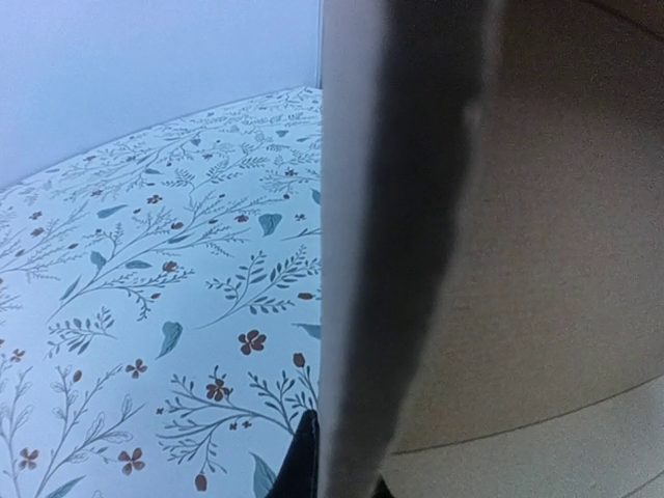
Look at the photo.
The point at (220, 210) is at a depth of 30cm.
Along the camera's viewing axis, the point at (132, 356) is 17cm out.
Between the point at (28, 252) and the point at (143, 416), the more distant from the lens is the point at (28, 252).
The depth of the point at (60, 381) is 15cm.
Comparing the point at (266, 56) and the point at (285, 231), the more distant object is the point at (266, 56).
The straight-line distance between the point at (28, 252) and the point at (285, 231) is 24cm.
